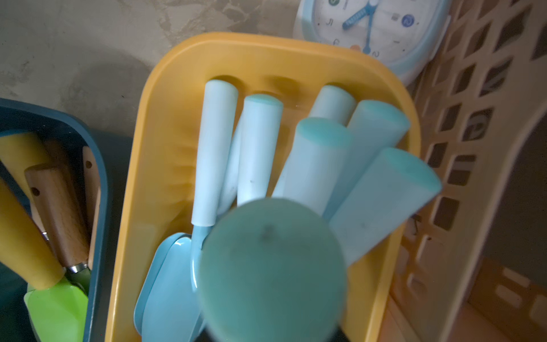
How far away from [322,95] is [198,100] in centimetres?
9.7

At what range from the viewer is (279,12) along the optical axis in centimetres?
17.4

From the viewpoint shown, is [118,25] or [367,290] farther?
[118,25]

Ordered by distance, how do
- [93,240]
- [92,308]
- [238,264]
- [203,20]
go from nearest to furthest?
1. [238,264]
2. [92,308]
3. [93,240]
4. [203,20]

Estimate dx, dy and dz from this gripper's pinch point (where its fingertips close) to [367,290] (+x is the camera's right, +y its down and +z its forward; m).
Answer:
(0.055, 0.014, 0.015)

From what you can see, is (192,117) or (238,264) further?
(192,117)

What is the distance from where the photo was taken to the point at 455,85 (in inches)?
4.33

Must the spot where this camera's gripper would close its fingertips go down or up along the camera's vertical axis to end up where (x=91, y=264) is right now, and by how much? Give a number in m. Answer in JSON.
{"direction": "down", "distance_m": 0.027}

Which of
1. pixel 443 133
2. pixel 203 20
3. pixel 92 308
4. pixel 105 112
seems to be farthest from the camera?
pixel 105 112

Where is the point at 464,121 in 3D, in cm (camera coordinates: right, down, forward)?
(9.6, -2.2, 9.5)

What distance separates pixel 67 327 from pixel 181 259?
133 mm

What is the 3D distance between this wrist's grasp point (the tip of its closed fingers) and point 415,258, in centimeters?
7.6

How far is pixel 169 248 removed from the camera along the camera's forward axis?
0.512 ft

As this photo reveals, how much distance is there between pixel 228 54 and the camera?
12.3 centimetres

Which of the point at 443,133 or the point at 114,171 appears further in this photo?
the point at 114,171

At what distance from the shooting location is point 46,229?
14.7cm

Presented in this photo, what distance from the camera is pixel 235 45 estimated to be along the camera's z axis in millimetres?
115

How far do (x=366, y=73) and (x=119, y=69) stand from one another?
23.7 cm

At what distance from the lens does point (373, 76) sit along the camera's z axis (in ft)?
0.339

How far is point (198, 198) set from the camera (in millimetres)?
143

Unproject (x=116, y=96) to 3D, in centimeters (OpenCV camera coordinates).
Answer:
(-16.3, -7.2, 20.3)

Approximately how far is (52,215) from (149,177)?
0.281 feet

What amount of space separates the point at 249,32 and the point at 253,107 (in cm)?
9.9

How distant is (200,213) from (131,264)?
5.7 centimetres

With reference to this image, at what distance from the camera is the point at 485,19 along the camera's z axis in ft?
0.332

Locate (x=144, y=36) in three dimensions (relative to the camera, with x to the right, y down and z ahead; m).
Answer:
(-0.129, -0.127, 0.196)

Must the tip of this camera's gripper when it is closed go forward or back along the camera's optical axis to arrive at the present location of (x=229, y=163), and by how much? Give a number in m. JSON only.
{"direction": "forward", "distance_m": 0.054}
